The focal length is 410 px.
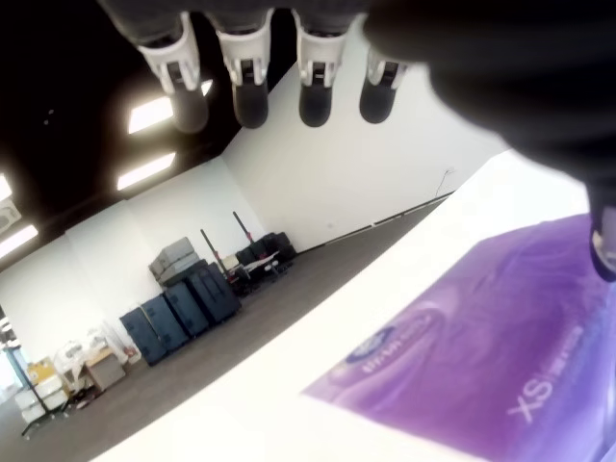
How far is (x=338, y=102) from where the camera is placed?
4.368 m

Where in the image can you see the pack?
(481, 366)

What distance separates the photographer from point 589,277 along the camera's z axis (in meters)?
0.088

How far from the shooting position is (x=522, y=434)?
2.27 inches
